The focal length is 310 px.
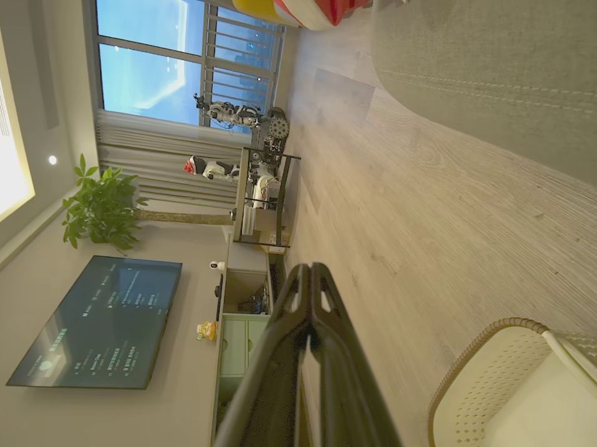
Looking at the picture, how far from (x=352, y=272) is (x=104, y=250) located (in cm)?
272.8

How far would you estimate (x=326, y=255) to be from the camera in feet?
5.284

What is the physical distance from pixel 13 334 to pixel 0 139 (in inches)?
65.24

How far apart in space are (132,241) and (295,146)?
186.8cm

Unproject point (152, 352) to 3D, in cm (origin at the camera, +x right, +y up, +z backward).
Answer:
(-96.8, -86.2, -209.5)

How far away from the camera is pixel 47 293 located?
8.093ft

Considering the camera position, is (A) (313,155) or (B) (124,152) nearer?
(A) (313,155)

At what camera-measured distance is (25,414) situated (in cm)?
173.5

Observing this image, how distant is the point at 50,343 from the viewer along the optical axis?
2074 millimetres

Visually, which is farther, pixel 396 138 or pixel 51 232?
pixel 51 232

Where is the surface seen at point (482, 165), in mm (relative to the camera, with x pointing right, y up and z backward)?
(385, 121, -640)

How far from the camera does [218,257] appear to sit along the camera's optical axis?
3079mm

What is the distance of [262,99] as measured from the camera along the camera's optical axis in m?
3.892

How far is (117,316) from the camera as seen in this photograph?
2.311 metres

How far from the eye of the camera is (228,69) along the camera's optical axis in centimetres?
367.4

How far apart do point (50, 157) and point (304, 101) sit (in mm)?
2761

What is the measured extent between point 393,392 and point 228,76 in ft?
12.375

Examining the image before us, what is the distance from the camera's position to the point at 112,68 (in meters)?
3.502

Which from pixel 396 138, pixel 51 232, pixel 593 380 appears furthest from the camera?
pixel 51 232

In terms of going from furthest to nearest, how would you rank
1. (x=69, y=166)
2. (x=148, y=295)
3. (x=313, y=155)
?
(x=69, y=166)
(x=148, y=295)
(x=313, y=155)

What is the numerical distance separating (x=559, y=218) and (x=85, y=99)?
411.0cm

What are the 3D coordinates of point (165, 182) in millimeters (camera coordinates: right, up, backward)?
(-1619, 493, -3880)

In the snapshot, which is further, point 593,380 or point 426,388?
point 426,388
